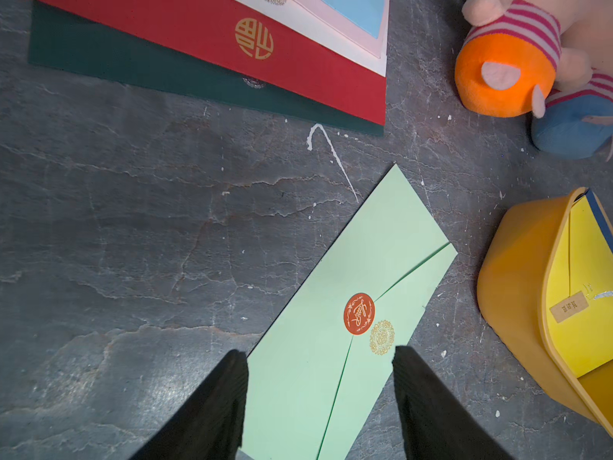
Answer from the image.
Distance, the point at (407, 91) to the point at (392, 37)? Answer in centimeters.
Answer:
~4.7 centimeters.
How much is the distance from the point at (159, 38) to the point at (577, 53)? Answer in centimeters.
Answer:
~36.6 centimeters.
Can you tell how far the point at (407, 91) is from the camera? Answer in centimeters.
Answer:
~23.1 centimeters.
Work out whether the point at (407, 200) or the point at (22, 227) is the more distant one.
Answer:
The point at (407, 200).
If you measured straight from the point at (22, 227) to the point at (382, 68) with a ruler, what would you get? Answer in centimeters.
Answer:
~25.1 centimeters.
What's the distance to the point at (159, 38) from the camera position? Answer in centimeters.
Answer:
~15.1 centimeters.
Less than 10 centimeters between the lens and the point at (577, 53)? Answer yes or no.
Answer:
No.
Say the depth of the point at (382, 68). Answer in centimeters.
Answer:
~21.0 centimeters.
